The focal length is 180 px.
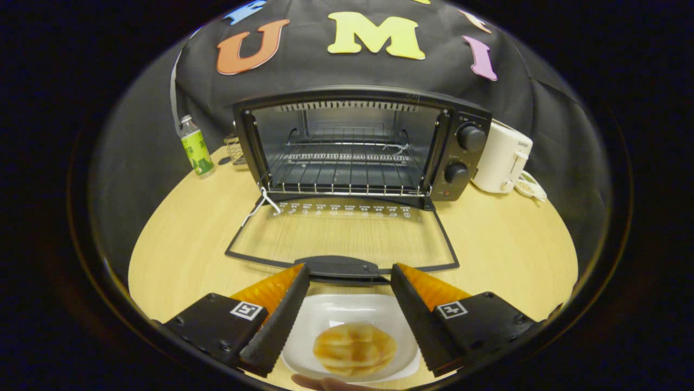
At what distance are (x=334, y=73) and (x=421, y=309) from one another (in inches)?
25.33

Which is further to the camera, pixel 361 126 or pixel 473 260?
pixel 361 126

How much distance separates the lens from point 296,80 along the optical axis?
16.50 inches

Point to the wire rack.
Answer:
[347, 176]

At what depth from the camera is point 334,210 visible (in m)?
0.272

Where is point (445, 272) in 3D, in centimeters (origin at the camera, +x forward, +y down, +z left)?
(18.5, 10.2, -12.0)

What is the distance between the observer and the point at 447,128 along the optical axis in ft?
0.573

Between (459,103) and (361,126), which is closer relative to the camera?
(459,103)

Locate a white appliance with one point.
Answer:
[501, 157]

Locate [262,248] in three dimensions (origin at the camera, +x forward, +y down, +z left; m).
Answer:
(0.214, 0.071, 0.121)

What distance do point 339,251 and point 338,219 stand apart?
2.33 inches

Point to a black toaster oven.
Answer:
[358,144]

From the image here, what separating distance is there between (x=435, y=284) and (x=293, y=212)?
0.228m

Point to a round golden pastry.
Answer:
[355,349]

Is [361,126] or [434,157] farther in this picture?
[361,126]

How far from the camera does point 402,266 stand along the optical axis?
0.134 metres

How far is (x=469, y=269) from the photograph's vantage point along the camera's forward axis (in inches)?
7.22

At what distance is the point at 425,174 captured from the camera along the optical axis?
233 mm

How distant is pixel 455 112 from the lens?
15.2 cm

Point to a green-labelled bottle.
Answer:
[196,146]

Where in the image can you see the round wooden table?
(504, 244)

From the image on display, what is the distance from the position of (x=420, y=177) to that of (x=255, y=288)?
0.822 feet

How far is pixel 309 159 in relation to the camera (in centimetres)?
31.2
